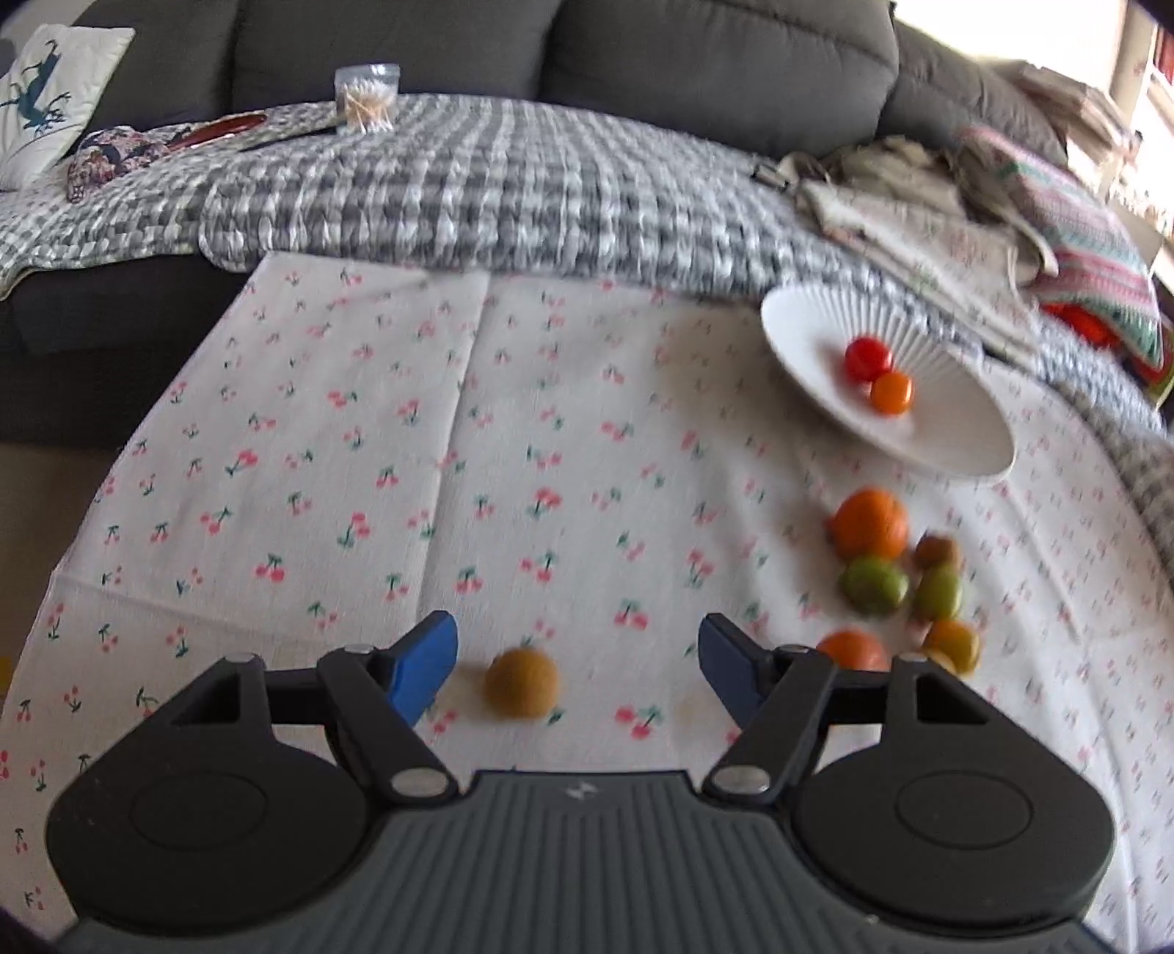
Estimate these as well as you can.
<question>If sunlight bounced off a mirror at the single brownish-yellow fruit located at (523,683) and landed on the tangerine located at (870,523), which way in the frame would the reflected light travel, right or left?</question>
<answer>Right.</answer>
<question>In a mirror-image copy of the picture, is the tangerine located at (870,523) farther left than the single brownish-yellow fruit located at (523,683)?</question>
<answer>Yes.</answer>
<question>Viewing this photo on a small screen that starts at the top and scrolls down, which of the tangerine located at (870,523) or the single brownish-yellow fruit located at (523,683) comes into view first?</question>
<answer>The tangerine.</answer>
